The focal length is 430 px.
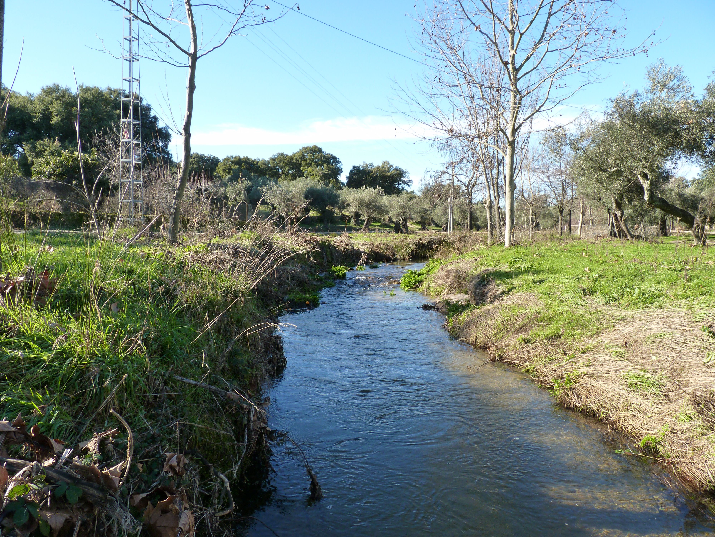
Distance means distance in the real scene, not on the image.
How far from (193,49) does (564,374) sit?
29.6 feet

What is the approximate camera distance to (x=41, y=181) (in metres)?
17.0

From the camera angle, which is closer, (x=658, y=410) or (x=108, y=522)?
(x=108, y=522)

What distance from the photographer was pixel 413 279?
15.9 metres

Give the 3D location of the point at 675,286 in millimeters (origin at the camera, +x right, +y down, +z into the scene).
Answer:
(5249, 302, 7082)

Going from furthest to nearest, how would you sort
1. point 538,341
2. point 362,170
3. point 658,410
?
point 362,170 → point 538,341 → point 658,410

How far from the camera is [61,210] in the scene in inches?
675

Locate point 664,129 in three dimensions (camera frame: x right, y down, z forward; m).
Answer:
(11.84, -5.34, 16.58)

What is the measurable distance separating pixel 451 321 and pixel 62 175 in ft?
87.4

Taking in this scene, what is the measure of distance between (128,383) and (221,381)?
1.06m

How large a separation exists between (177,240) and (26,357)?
18.2 ft

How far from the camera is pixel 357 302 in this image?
42.2ft

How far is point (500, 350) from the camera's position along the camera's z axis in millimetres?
7703

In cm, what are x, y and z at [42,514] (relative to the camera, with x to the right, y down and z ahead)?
(-151, 118, 206)

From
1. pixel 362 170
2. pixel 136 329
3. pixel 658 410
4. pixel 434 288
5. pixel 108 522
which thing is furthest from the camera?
pixel 362 170

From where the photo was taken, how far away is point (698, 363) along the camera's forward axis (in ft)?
15.6

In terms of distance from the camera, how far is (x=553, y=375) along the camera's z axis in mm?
6324

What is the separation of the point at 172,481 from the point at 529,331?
6250 mm

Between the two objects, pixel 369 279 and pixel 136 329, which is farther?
pixel 369 279

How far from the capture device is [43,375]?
114 inches

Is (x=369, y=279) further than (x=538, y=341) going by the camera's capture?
Yes

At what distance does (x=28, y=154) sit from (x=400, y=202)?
2928 centimetres

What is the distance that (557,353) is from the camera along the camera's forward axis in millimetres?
6598
